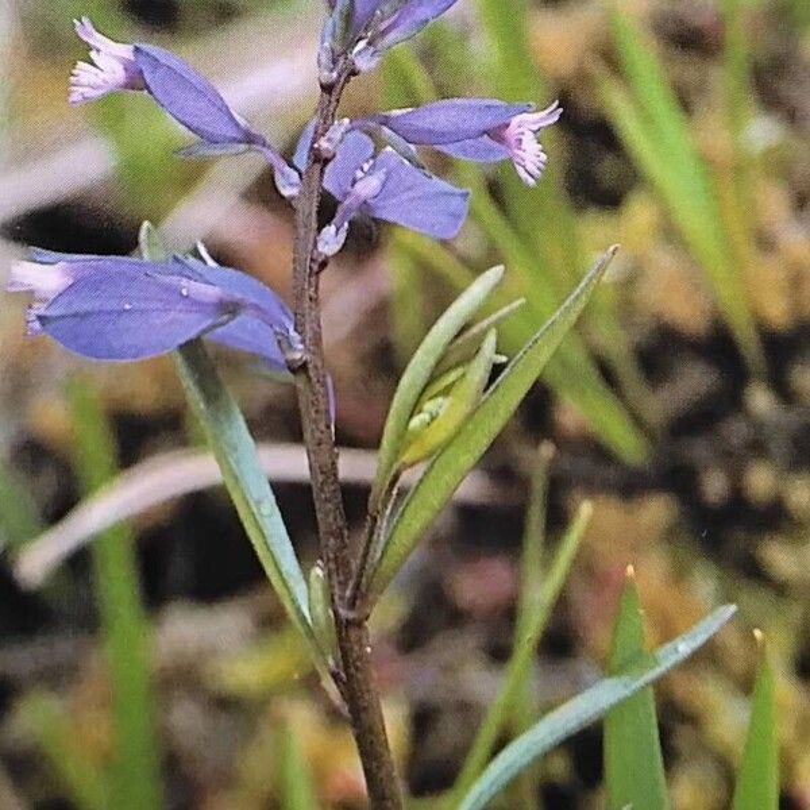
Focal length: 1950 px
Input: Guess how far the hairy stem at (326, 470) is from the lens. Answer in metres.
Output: Approximately 0.044 metres.
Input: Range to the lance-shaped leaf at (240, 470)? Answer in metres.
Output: Roughly 0.049 metres from the viewpoint.
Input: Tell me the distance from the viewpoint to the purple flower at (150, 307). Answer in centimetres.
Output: I'd estimate 4.5 centimetres.
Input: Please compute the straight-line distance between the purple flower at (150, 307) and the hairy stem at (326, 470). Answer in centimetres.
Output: The distance is about 0.6 centimetres.
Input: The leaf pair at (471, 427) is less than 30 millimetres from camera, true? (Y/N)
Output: N
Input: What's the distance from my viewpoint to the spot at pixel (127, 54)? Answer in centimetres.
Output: About 4.5 centimetres.
